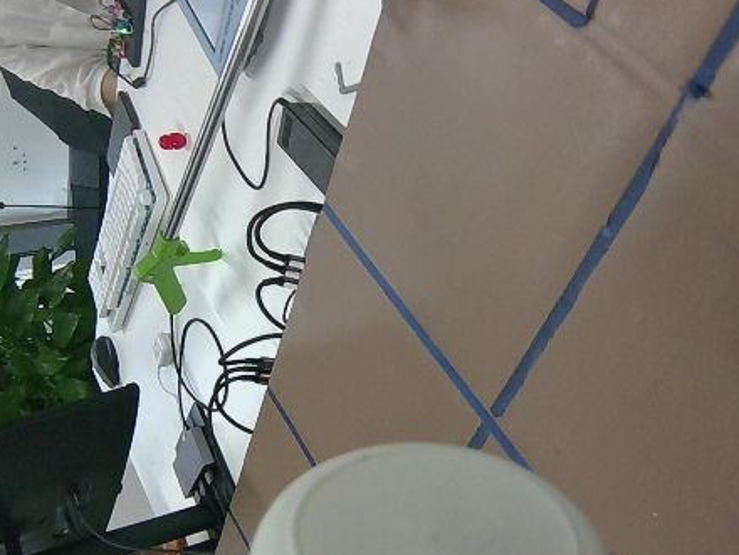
Operator: What's the distance to the point at (46, 459) from the camera position (centimeters)?
Robot: Estimated at 96 centimetres.
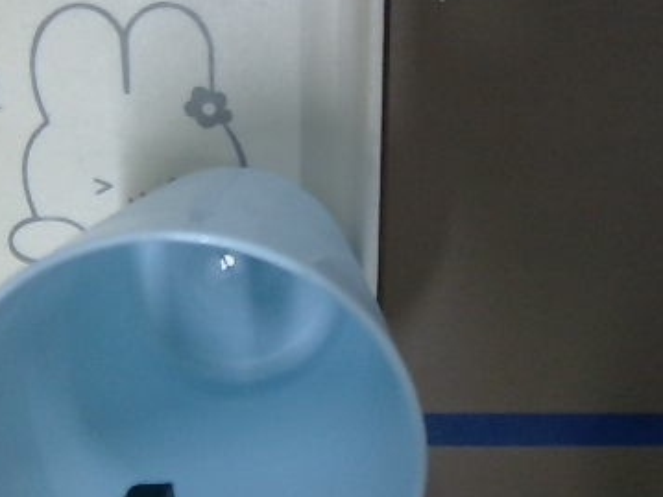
Operator: What's the distance to the point at (325, 207) from the camera position (centimeters)?
Robot: Estimated at 21 centimetres.
